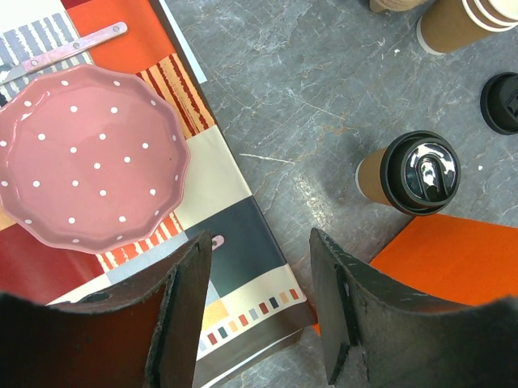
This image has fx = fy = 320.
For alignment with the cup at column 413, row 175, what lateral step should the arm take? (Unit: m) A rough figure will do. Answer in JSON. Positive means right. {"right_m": 0.15}
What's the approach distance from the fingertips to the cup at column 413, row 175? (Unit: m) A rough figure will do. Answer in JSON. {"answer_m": 0.13}
